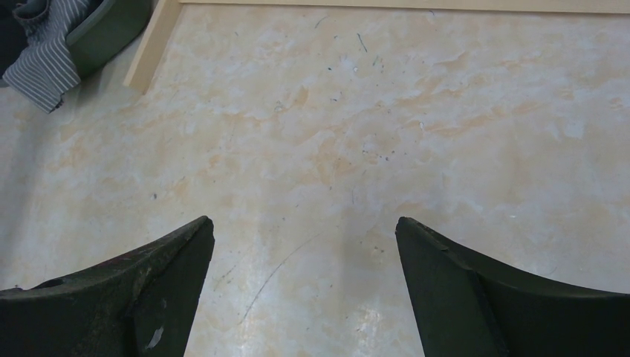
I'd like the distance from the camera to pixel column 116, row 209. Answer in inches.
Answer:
14.5in
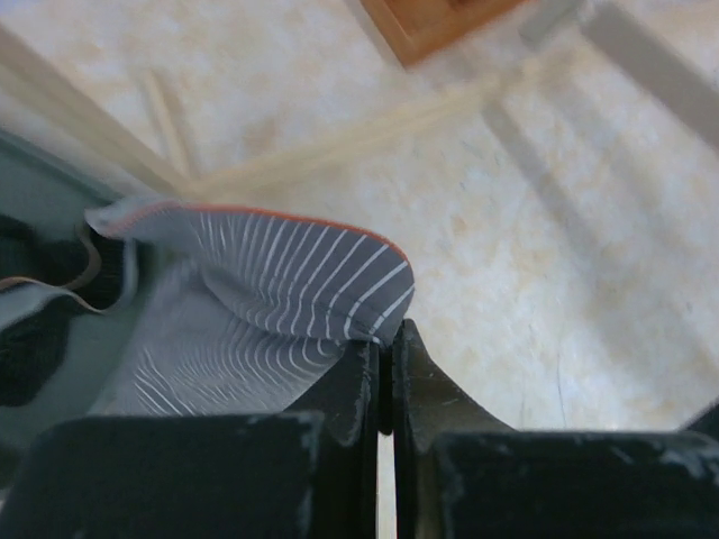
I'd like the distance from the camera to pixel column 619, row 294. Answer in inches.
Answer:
17.8in
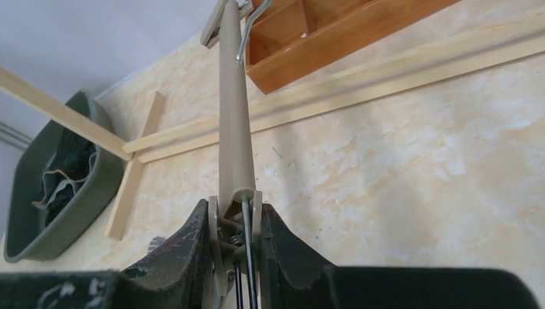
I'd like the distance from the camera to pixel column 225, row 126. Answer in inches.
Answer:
6.6in
